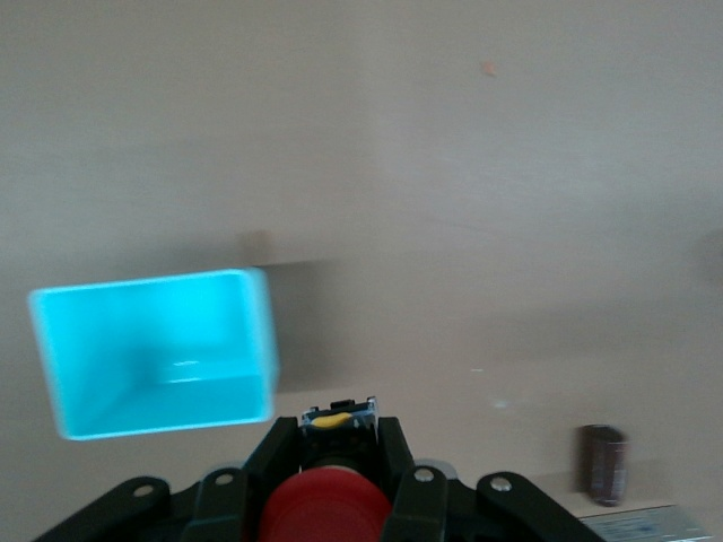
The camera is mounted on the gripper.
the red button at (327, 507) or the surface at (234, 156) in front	The red button at (327, 507).
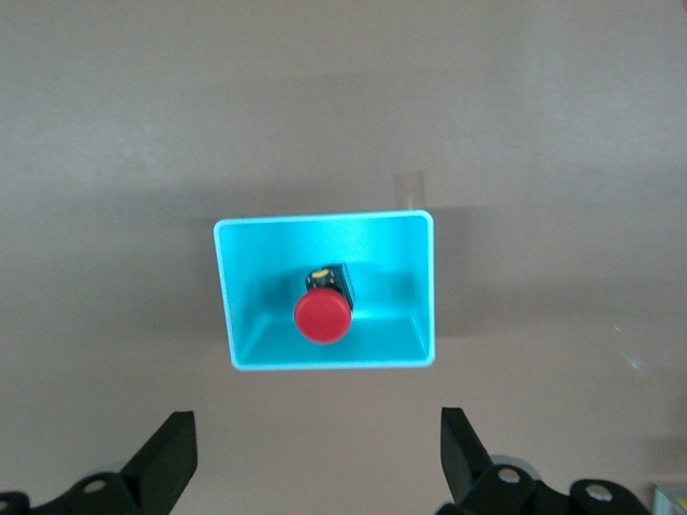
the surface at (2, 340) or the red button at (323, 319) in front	The red button at (323, 319).
